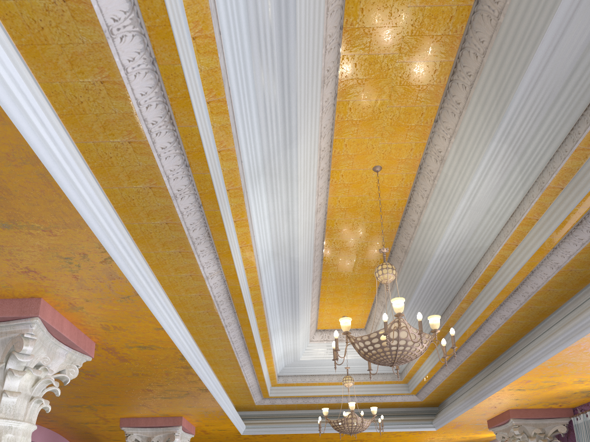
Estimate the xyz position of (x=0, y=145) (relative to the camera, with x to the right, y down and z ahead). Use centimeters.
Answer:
(-134, -33, 242)

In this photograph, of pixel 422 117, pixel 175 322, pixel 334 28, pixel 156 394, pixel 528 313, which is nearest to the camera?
pixel 334 28

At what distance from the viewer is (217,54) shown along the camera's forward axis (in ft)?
10.4

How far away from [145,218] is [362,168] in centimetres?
235

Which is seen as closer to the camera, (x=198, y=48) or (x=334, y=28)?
(x=198, y=48)

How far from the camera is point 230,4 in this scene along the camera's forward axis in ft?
10.5

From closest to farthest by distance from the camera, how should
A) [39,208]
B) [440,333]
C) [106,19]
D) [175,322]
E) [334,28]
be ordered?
1. [106,19]
2. [39,208]
3. [334,28]
4. [175,322]
5. [440,333]

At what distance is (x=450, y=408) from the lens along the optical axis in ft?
27.6

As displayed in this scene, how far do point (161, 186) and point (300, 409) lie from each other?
772 cm

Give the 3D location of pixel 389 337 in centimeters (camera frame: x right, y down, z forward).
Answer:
(79, 94, 404)

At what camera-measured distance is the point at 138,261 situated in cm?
355

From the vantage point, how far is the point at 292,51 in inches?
141

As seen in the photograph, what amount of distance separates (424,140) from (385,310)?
11.6 ft

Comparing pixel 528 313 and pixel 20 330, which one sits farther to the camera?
pixel 528 313

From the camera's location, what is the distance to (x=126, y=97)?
2.97 meters

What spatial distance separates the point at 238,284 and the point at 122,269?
183 centimetres

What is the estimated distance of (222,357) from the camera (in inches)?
270

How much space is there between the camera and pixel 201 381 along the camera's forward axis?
590 centimetres

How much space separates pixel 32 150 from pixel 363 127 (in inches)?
120

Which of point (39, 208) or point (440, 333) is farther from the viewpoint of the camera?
point (440, 333)

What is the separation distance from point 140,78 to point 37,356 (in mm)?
2441

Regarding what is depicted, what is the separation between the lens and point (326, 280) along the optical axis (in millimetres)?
7430

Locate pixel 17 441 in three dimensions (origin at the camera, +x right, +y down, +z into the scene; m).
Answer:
(-2.17, 1.67, 3.58)
